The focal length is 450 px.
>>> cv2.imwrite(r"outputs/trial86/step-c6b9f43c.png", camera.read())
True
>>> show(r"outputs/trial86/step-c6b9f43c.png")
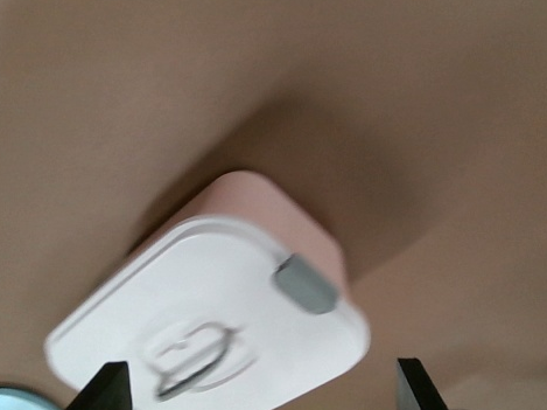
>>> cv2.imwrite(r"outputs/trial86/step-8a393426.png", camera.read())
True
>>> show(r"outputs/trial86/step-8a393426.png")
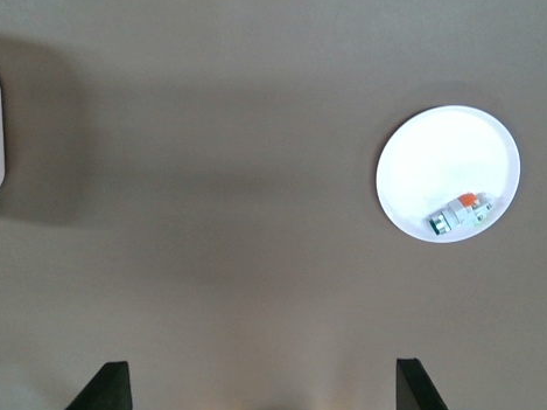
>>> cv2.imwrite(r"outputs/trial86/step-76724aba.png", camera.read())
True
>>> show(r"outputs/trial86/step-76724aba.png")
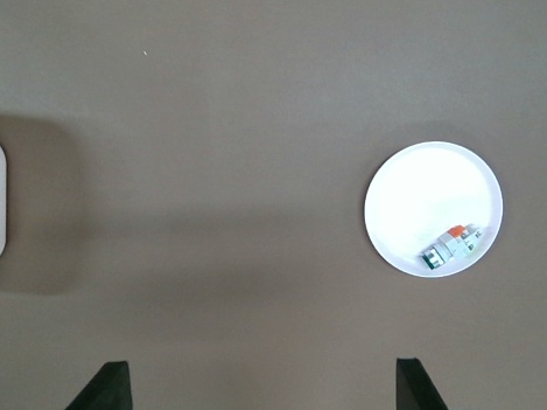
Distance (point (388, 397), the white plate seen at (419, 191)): 308 mm
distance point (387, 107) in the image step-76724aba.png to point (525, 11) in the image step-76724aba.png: 217 mm
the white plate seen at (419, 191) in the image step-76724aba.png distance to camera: 610 mm
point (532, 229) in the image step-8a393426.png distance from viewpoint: 611 mm
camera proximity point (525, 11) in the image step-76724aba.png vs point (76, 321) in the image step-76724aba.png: Point (525, 11) in the image step-76724aba.png
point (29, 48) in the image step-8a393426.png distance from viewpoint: 592 mm
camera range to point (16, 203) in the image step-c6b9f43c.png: 587 mm
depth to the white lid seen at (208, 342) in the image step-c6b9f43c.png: 464 mm
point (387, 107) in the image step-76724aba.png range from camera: 603 mm
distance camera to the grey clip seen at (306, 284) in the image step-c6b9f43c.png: 397 mm
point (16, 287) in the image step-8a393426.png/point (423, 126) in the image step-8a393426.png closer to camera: Point (423, 126) in the image step-8a393426.png
